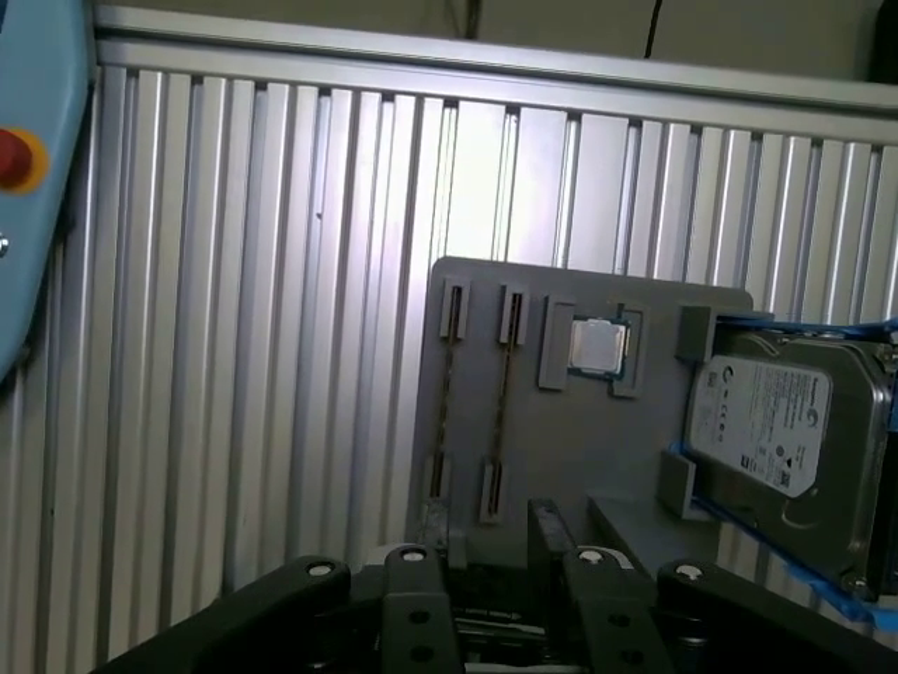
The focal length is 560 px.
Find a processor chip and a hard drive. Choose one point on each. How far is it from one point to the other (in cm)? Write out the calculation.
Processor chip: at (599, 347), depth ≈ 34.1 cm
Hard drive: at (779, 437), depth ≈ 26.2 cm
Difference across the image ≈ 7.7 cm
Depth difference = 34.1 - 26.2 = 7.9 cm
Straight-line distance = sqrt(difference across the image^2 + depth difference^2) = sqrt(7.7^2 + 7.9^2) = 11.0 cm
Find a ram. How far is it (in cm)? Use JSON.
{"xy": [445, 402], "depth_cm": 34.9}
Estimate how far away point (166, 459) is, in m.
0.355
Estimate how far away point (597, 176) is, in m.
0.350
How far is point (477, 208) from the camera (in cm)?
35.0
